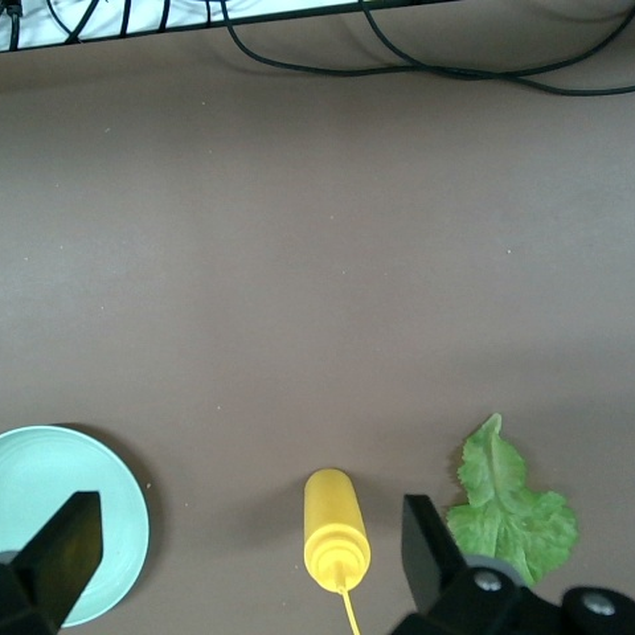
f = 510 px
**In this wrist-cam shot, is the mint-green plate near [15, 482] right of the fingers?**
No.

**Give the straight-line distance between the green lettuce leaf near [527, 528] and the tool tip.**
42.1 centimetres.

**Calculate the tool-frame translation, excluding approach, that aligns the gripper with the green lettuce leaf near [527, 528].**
23.9 centimetres right; 17.5 centimetres down.

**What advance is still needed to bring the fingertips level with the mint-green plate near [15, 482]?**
33.1 centimetres.

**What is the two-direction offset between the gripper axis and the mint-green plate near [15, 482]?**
26.0 centimetres left; 14.1 centimetres down.

